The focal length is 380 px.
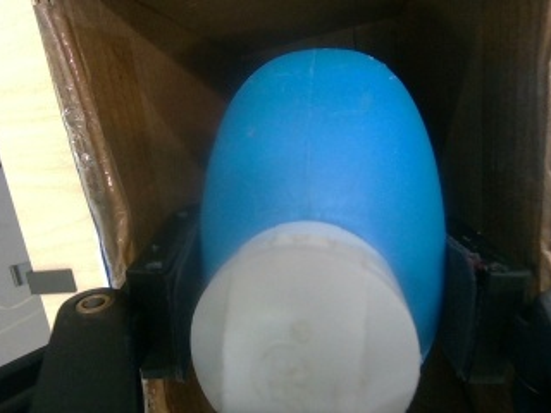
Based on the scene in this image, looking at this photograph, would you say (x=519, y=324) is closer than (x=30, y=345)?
Yes

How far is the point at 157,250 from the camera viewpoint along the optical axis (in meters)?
0.076

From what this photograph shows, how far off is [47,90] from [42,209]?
94mm

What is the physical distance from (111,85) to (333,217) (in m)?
0.064

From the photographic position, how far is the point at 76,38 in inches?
3.16

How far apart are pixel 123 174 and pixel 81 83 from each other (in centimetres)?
2.2

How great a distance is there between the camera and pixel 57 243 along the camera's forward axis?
30.5 centimetres

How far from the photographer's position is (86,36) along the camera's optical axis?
0.084 meters

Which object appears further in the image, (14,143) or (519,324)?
(14,143)

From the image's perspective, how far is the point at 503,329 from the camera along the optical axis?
0.072 m

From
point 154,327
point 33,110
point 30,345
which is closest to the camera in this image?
point 154,327

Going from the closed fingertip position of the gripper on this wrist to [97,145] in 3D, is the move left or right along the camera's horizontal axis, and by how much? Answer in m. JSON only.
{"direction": "left", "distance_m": 0.049}

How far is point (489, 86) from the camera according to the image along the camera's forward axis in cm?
8.9

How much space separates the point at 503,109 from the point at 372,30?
0.489ft

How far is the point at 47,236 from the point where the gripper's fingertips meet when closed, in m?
0.275

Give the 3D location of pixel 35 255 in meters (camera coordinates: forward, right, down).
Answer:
(0.312, -0.203, 0.042)

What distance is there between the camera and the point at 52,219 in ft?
0.983

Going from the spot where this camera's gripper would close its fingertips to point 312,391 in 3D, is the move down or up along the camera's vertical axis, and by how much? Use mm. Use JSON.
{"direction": "down", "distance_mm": 20}

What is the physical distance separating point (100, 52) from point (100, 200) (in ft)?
0.116

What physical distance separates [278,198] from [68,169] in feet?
0.880

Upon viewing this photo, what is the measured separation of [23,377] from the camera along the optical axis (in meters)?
0.066

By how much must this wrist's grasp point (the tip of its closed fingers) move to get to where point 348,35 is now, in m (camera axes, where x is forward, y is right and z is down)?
(0.102, 0.034, -0.107)

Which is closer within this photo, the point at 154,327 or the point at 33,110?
the point at 154,327

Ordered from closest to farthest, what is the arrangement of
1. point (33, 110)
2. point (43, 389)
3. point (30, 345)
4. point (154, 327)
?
point (43, 389)
point (154, 327)
point (33, 110)
point (30, 345)

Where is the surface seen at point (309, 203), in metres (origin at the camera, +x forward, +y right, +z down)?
(0.071, 0.006, 0.000)

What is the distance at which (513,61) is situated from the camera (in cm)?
7.8

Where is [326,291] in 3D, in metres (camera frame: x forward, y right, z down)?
(0.058, 0.008, 0.013)
